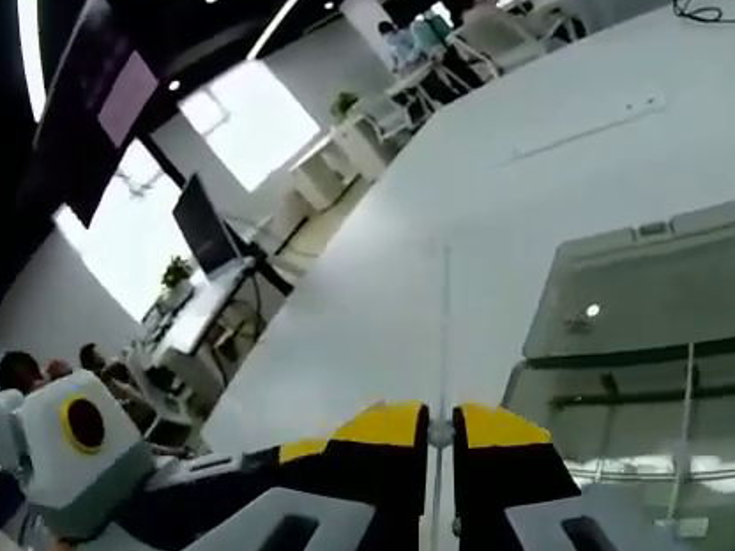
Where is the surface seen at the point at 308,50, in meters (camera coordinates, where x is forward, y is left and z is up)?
(5.396, 1.153, 3.682)

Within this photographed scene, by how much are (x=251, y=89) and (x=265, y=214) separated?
1.981m

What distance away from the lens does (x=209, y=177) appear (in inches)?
186.16

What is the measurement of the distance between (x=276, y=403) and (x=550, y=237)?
1.362ft

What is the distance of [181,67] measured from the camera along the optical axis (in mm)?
4268

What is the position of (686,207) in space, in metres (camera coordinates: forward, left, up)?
(0.219, -0.258, 0.051)

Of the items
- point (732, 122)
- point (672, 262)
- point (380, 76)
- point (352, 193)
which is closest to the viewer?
point (672, 262)

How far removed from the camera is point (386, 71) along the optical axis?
5.695m

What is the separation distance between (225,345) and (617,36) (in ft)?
12.728

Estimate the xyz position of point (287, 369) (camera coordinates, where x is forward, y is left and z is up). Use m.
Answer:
(0.554, 0.126, -0.145)

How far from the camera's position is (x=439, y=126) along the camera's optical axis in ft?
3.268

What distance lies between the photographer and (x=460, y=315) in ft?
1.168

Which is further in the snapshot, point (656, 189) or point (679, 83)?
point (679, 83)

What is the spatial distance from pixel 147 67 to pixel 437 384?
0.764 meters

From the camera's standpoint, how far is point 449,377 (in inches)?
12.17

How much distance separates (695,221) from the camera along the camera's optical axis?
17.9 centimetres

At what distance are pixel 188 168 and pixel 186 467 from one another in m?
5.270

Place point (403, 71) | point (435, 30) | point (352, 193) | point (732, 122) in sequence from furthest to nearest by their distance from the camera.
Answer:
point (352, 193), point (403, 71), point (435, 30), point (732, 122)

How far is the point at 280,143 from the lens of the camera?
5.218m

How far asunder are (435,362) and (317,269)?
50.2 cm

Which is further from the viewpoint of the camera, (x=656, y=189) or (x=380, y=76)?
(x=380, y=76)

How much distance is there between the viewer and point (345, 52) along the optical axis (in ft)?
18.565
